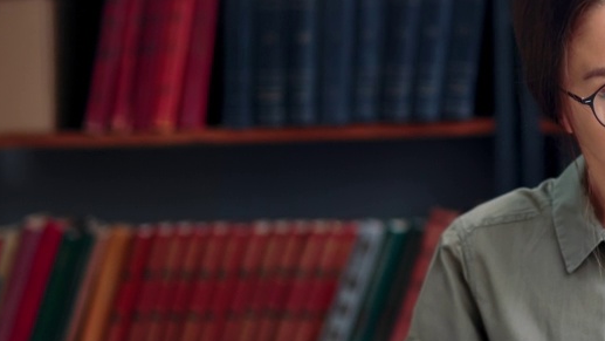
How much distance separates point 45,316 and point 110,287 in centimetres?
14

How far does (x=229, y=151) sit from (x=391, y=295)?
549mm

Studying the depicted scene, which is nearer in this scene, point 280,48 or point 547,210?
point 547,210

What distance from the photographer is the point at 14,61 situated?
96.1 inches

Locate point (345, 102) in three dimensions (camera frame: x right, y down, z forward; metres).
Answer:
(0.08, -0.12, 2.32)

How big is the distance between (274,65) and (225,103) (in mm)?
117

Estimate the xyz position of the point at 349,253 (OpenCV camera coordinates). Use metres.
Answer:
(0.09, 0.15, 2.36)

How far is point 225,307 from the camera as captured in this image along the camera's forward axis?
7.79 feet

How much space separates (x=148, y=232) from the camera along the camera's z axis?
8.05 feet

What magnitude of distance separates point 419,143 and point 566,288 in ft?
4.16

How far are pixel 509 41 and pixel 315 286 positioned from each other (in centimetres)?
57

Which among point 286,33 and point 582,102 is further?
point 286,33

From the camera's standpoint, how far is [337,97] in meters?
2.31

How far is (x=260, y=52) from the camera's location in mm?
2349

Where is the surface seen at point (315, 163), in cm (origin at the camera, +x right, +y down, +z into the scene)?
(3, -1, 268)

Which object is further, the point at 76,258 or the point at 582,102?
the point at 76,258

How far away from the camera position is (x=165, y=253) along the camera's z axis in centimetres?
242

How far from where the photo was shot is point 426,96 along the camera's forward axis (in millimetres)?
2286

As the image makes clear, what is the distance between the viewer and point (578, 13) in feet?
4.32

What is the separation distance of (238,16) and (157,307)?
1.83ft

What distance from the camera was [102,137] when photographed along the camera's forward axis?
2.41 m
